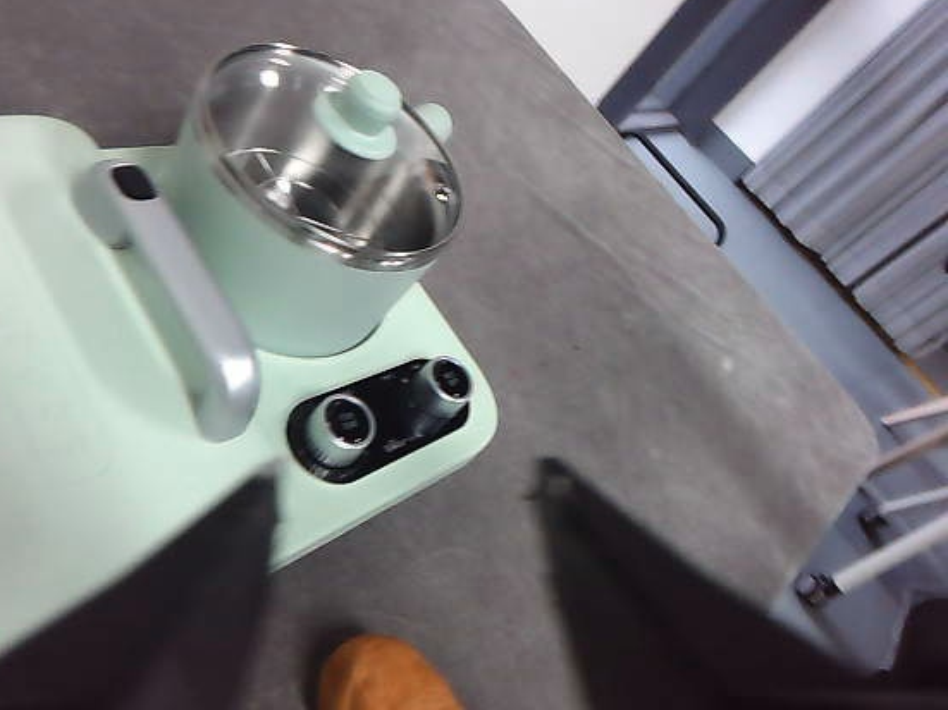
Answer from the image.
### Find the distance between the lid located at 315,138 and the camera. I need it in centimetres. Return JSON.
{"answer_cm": 41.7}

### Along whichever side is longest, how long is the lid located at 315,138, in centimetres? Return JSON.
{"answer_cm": 15.2}

